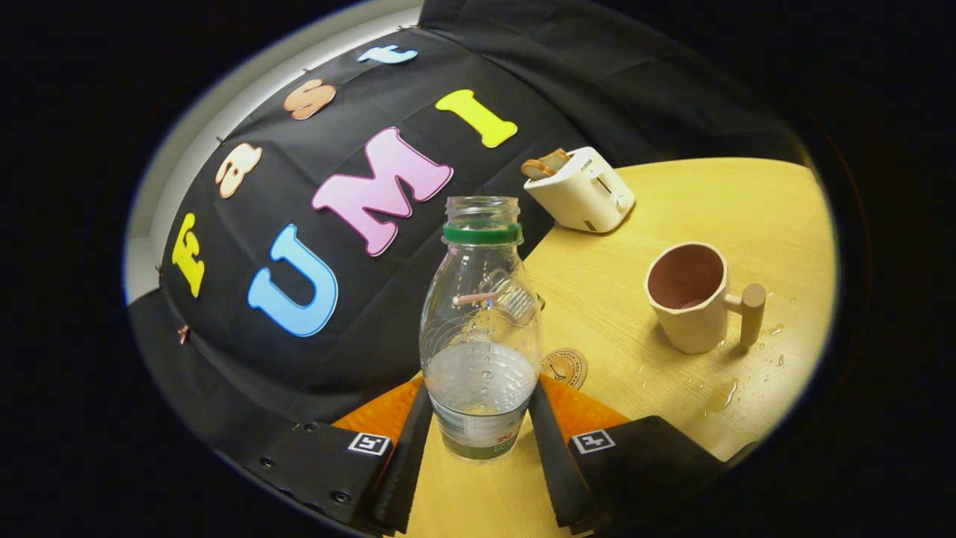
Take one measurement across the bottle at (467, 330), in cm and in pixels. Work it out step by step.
Actual span ≈ 5.2 cm
Edges: (420, 330), (541, 330)
Span in the image = 541 - 420 = 121 px
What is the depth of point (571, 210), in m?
0.462
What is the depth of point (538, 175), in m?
0.461
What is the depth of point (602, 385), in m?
0.244
